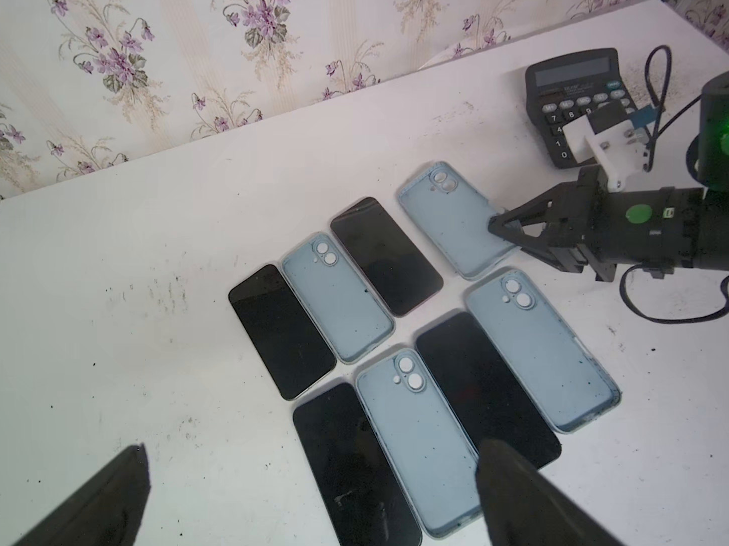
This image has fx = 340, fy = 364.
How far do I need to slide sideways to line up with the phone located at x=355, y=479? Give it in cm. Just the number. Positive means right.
4.2
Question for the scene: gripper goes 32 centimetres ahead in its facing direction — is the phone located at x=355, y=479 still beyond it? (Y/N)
N
